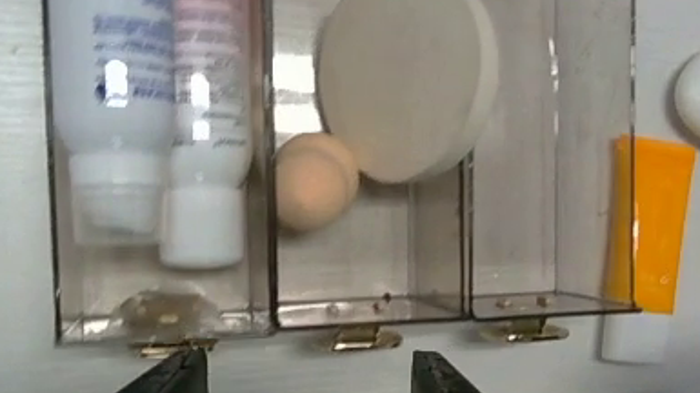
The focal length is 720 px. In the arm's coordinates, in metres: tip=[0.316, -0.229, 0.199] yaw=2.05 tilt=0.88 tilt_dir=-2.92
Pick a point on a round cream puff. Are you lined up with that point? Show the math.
Round cream puff: at (406, 70)
Where the gripper would land if lowered vertically: (217, 312)
Offset right in the image ≈ 0.074 m
Offset up in the image ≈ 0.097 m
Image right, in the arm's axes = (cos(yaw), sin(yaw)) = (cos(2.05), sin(2.05)) = (-0.461, 0.887)
Image up, in the arm's axes = (-sin(yaw), cos(yaw)) = (-0.887, -0.461)
Move = offset right × image right + offset up × image up = 0.074 × (-0.461, 0.887) + 0.097 × (-0.887, -0.461) = (-0.120, 0.021) m
New position = tip + move = (0.316, -0.229) + (-0.120, 0.021) = (0.196, -0.208) m
Length of the move = √((-0.120)² + 0.021²) = 0.122 m
Lined up (within 0.02 m)? 0.122 ≥ 0.02, so no
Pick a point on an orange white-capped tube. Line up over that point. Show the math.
Orange white-capped tube: at (648, 246)
Where the gripper would land if lowered vertically: (217, 312)
Offset right in the image ≈ 0.220 m
Offset up in the image ≈ 0.027 m
Image right, in the arm's axes = (cos(yaw), sin(yaw)) = (cos(2.05), sin(2.05)) = (-0.461, 0.887)
Image up, in the arm's axes = (-sin(yaw), cos(yaw)) = (-0.887, -0.461)
Move = offset right × image right + offset up × image up = 0.220 × (-0.461, 0.887) + 0.027 × (-0.887, -0.461) = (-0.125, 0.183) m
New position = tip + move = (0.316, -0.229) + (-0.125, 0.183) = (0.191, -0.046) m
Length of the move = √((-0.125)² + 0.183²) = 0.222 m
Already lined up (within 0.02 m)? 0.222 ≥ 0.02, so no
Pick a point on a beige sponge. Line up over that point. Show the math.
Beige sponge: at (315, 182)
Where the gripper would land if lowered vertically: (217, 312)
Offset right in the image ≈ 0.038 m
Offset up in the image ≈ 0.052 m
Image right, in the arm's axes = (cos(yaw), sin(yaw)) = (cos(2.05), sin(2.05)) = (-0.461, 0.887)
Image up, in the arm's axes = (-sin(yaw), cos(yaw)) = (-0.887, -0.461)
Move = offset right × image right + offset up × image up = 0.038 × (-0.461, 0.887) + 0.052 × (-0.887, -0.461) = (-0.064, 0.010) m
New position = tip + move = (0.316, -0.229) + (-0.064, 0.010) = (0.252, -0.219) m
Length of the move = √((-0.064)² + 0.010²) = 0.065 m
Already lined up (within 0.02 m)? 0.065 ≥ 0.02, so no
